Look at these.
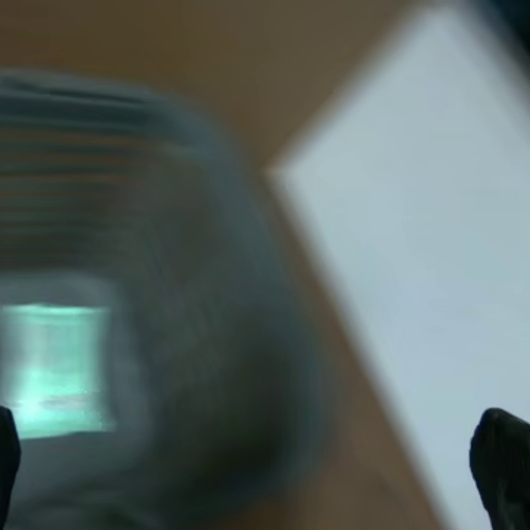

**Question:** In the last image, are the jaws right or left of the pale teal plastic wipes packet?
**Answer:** right

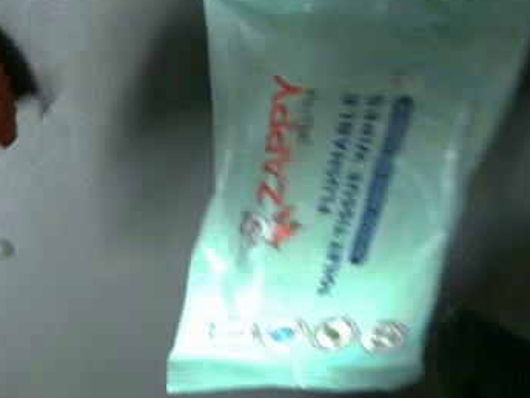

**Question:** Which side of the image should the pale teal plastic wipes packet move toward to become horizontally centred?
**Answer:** left

